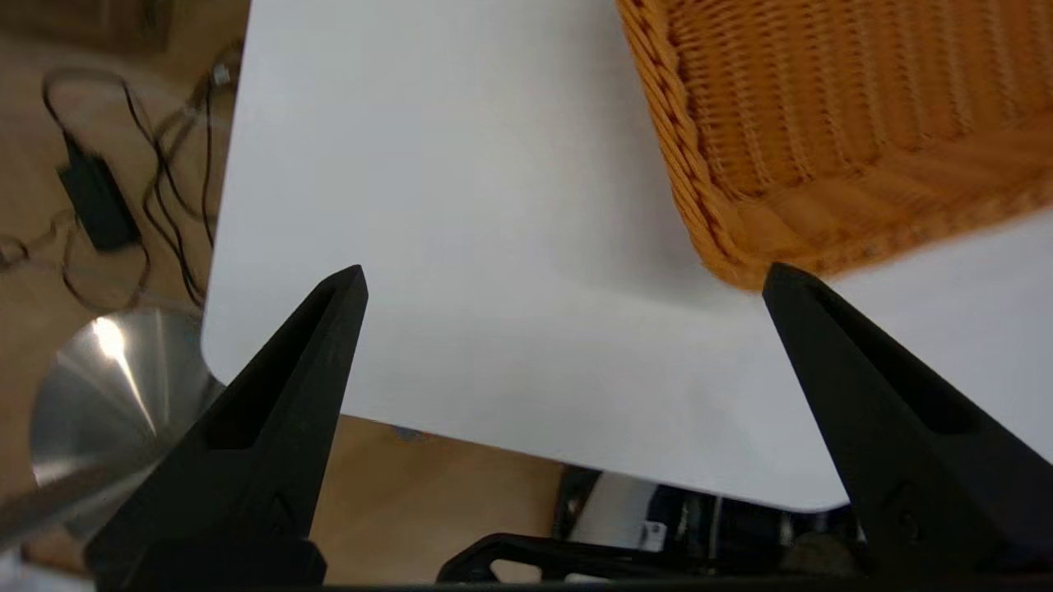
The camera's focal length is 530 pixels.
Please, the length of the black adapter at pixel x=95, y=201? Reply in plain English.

My estimate is 261mm.

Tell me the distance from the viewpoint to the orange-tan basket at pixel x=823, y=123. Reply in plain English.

Its depth is about 306mm.

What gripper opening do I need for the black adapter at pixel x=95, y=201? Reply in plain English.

Just about 96mm.

